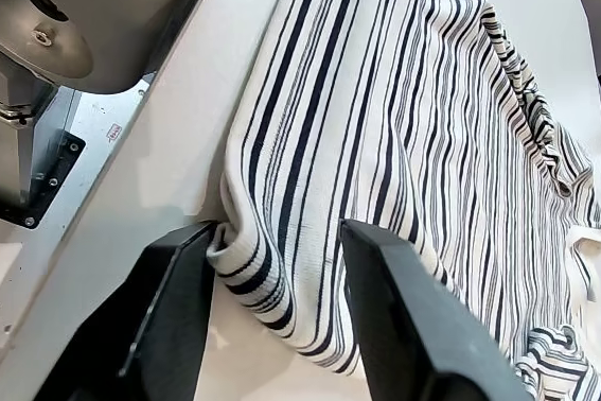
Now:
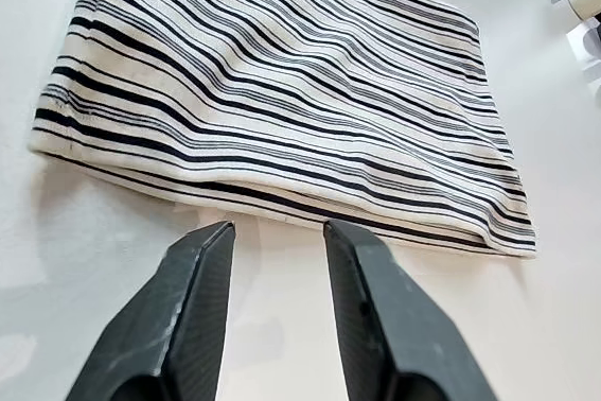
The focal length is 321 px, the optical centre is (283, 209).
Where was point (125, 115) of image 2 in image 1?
moved
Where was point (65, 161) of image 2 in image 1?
moved
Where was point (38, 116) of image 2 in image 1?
moved
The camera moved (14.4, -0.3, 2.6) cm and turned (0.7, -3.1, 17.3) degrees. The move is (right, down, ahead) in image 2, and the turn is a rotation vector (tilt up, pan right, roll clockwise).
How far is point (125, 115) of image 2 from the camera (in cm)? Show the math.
In image 1: it moved, so can't triangulate
Depth ≈ 14.7 cm
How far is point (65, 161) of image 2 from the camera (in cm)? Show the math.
In image 1: it moved, so can't triangulate
Depth ≈ 14.3 cm
